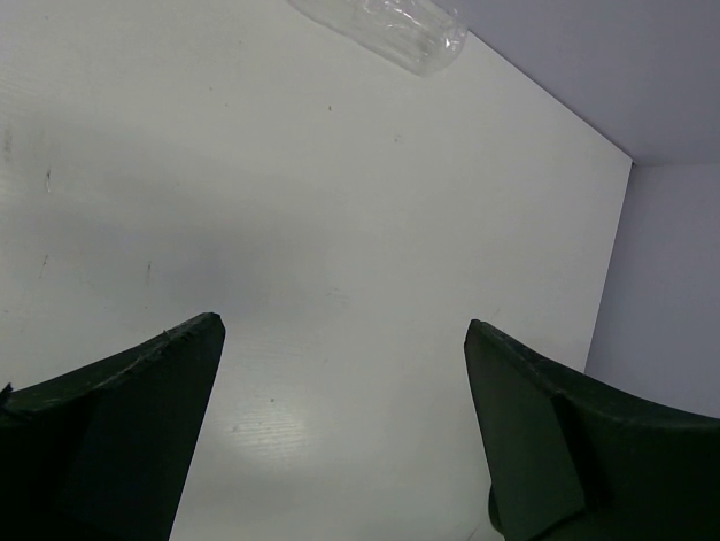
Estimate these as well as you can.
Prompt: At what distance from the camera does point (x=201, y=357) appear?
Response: 0.132 m

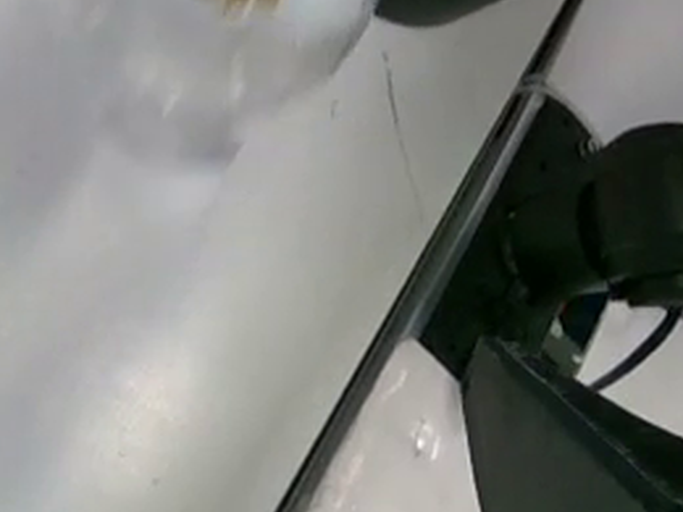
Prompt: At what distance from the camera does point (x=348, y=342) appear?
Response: 0.534 m

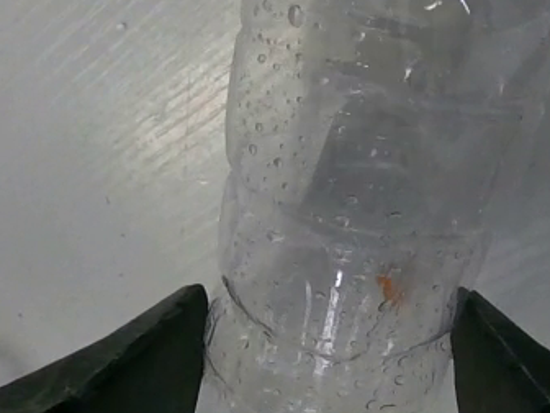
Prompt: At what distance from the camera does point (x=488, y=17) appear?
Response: 0.134 m

